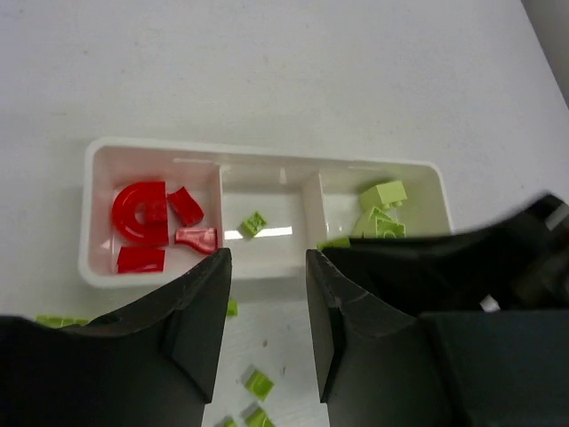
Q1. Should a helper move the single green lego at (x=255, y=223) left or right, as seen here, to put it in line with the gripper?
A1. right

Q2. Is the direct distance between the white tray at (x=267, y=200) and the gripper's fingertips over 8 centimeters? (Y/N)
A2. Y

